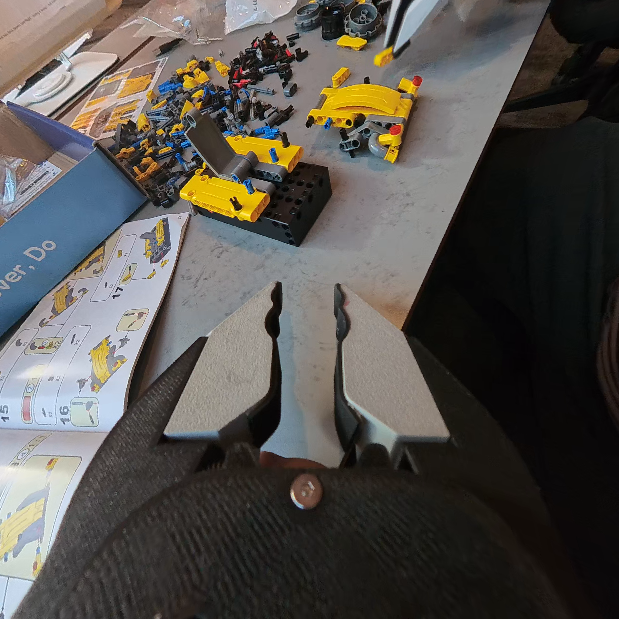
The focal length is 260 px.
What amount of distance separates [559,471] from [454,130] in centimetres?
27.4

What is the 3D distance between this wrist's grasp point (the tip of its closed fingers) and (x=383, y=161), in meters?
0.13

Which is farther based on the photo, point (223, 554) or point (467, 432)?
point (467, 432)

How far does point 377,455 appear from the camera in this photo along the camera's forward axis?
59 millimetres

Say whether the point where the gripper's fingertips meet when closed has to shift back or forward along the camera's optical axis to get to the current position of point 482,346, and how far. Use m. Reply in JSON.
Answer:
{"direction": "forward", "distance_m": 0.149}

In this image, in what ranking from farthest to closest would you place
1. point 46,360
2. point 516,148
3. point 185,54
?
point 185,54, point 516,148, point 46,360

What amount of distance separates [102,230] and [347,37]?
0.33m

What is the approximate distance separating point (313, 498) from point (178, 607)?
0.03m

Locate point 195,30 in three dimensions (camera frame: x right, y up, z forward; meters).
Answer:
(-0.164, 0.400, 0.373)

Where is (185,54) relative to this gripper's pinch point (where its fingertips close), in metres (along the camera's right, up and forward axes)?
(-0.189, 0.375, 0.244)

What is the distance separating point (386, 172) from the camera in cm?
20.5

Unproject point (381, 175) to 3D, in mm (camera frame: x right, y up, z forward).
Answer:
(57, 105, 205)

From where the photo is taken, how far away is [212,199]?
0.617 feet

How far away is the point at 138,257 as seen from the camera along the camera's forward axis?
22.6cm

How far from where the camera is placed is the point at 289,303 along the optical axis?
0.17 m

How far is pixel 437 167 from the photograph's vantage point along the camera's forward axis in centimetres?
19.6

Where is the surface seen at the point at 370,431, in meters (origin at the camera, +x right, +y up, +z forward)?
(0.016, -0.031, 0.067)

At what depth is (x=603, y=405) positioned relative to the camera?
7.84 inches

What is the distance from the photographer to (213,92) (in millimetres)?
316

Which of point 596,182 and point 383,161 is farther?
point 596,182

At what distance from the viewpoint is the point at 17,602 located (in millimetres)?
121

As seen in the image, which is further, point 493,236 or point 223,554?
point 493,236

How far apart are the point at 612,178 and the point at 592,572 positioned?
1.053ft

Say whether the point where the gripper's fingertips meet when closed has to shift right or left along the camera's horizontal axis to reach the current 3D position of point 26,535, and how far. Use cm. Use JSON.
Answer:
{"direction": "left", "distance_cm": 14.1}

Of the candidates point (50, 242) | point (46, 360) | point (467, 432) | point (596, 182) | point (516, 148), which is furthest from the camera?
point (516, 148)

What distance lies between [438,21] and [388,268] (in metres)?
0.31

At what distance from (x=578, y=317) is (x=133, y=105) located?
580 millimetres
